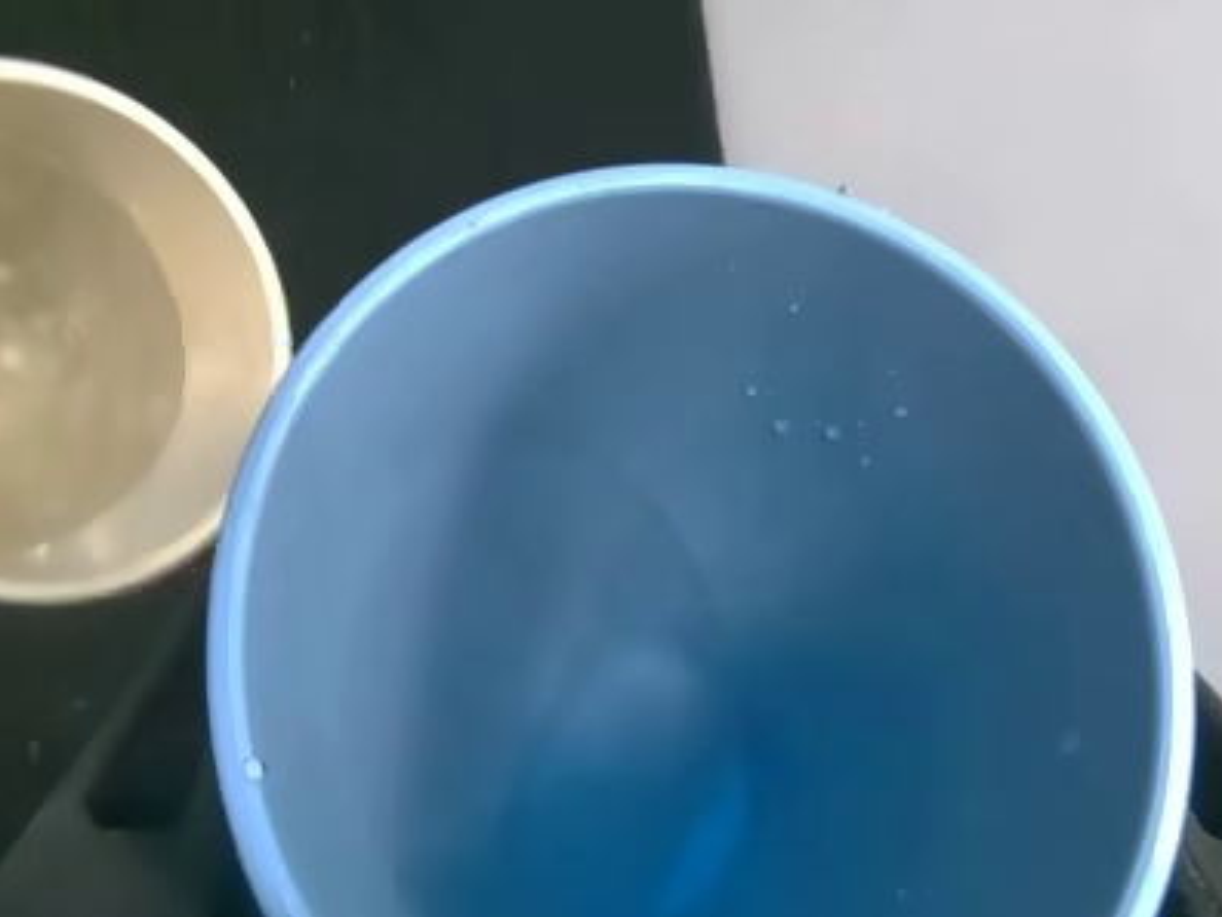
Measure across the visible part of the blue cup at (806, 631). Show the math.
Real size ≈ 7.1 cm
Edge pixels: (211, 631), (1183, 631)
Apparent size = 1183 - 211 = 972 px
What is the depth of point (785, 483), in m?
0.109
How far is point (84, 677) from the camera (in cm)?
25.8
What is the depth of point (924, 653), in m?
0.104
